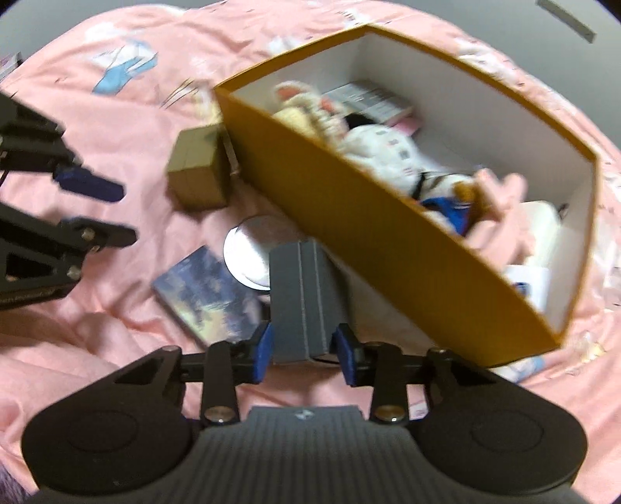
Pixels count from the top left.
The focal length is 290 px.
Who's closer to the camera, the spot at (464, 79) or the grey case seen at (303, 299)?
the grey case seen at (303, 299)
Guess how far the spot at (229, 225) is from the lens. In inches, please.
10.2 in
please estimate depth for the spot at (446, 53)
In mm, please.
214 mm
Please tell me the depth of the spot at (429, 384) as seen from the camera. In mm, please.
75 mm
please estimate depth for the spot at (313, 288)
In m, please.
0.147 m
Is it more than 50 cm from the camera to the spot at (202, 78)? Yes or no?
no
